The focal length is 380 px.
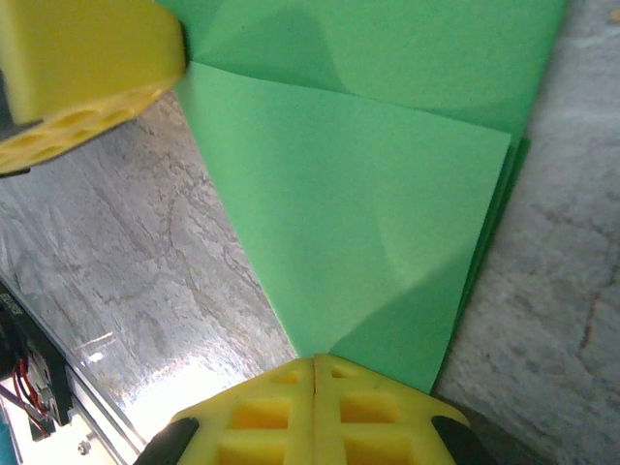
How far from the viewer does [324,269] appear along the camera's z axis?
0.083 m

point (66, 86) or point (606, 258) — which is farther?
point (66, 86)

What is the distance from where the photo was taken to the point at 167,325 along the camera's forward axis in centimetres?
14.6

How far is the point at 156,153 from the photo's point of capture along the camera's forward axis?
0.391 feet

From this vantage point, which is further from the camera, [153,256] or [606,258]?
[153,256]

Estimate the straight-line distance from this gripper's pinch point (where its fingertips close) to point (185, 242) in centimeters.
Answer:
6.0

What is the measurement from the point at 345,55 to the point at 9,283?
1.291 ft

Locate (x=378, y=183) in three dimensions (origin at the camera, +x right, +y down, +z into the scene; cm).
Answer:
(1.2, -0.9, 6.8)

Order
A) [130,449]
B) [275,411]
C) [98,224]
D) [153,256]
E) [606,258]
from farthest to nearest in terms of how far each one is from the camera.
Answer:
1. [130,449]
2. [98,224]
3. [153,256]
4. [275,411]
5. [606,258]

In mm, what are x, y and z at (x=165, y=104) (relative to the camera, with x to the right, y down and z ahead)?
(-43, -37, 109)

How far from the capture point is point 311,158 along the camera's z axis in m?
0.077

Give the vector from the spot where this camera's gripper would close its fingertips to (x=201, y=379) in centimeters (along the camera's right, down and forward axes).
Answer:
(-4.1, 1.8, 4.5)

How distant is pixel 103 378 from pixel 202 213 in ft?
0.557

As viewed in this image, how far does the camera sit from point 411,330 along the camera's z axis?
0.072 meters

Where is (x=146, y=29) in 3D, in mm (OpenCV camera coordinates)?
(-38, -46, 86)

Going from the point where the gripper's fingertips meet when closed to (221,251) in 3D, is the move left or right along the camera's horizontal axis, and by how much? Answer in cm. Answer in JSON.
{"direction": "left", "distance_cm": 2.7}

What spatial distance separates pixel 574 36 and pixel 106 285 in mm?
192

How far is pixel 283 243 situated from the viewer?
3.52 inches

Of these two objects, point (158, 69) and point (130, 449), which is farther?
point (130, 449)

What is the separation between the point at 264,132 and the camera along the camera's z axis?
8.4cm

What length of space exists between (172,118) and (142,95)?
0.015 meters

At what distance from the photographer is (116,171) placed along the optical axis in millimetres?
141

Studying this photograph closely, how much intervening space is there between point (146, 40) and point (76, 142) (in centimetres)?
4.4

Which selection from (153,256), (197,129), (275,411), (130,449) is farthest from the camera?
(130,449)

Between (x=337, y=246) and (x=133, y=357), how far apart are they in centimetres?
14.7

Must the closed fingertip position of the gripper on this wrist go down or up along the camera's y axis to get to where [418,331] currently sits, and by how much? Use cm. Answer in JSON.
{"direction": "up", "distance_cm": 1.7}

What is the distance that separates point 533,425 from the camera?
0.209 ft
